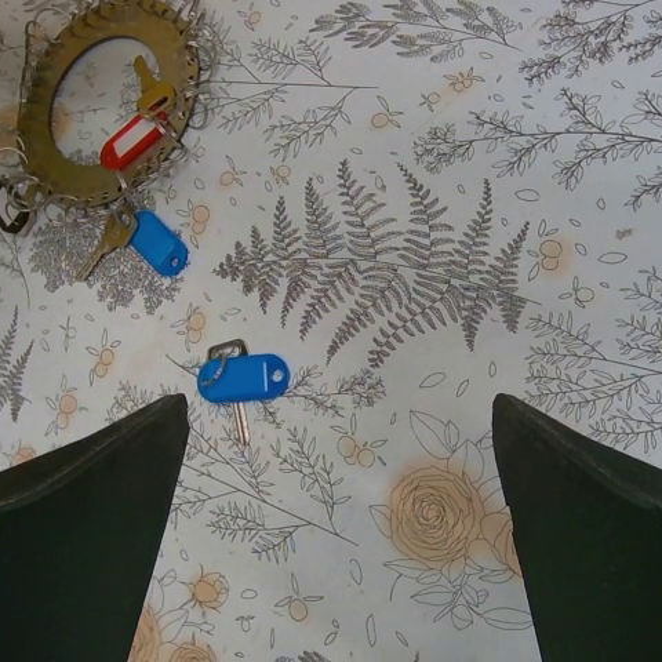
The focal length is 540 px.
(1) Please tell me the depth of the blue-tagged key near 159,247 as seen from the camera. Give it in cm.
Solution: Around 29.9 centimeters.
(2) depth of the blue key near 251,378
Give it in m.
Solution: Around 0.265 meters.
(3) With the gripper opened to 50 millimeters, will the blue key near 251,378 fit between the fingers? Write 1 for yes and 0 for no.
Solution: 1
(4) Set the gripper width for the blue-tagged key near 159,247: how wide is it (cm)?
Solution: Around 2.2 centimeters.
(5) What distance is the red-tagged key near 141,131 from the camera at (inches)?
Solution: Around 12.4 inches.
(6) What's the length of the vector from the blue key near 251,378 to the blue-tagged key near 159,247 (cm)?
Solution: Around 9.6 centimeters.
